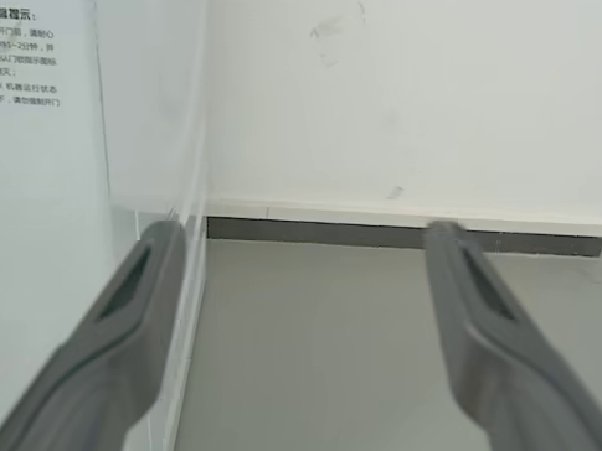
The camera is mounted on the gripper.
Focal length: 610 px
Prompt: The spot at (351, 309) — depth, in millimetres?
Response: 925

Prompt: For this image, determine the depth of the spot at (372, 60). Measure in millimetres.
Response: 905

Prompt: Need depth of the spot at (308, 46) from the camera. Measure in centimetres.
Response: 89.6

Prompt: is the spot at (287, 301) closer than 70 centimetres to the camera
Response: No.

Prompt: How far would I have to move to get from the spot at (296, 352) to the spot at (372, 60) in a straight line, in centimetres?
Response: 44.0

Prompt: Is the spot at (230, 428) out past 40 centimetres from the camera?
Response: Yes.

